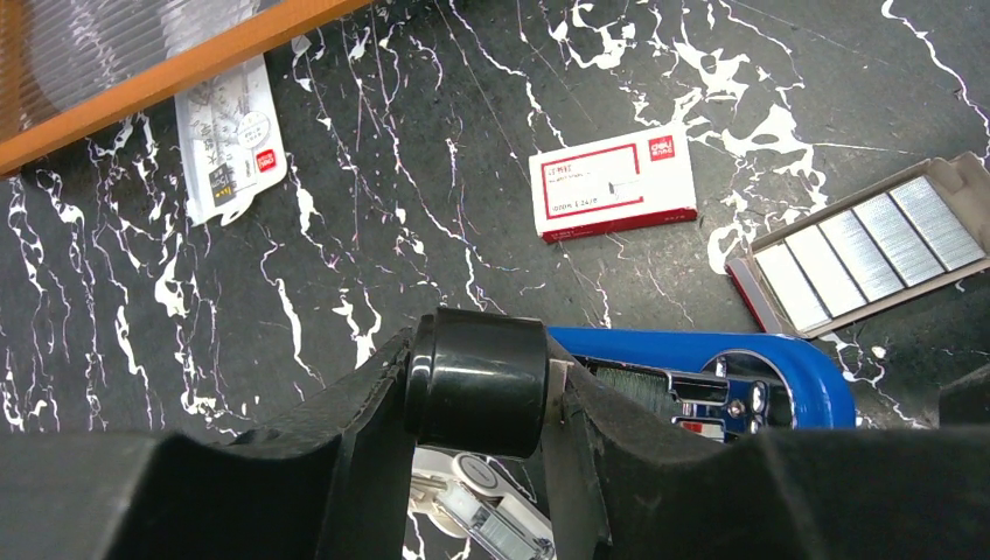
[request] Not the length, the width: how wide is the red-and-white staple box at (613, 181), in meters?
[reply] ~0.040 m
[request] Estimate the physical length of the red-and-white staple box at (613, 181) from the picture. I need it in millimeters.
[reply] ~67 mm
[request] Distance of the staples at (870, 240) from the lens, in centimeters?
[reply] ~18.7 cm
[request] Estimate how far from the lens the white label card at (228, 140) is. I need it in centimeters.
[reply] ~32.9 cm
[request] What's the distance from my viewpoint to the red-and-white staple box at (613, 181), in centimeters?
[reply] ~21.7 cm
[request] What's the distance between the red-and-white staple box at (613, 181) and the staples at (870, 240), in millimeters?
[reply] ~98 mm
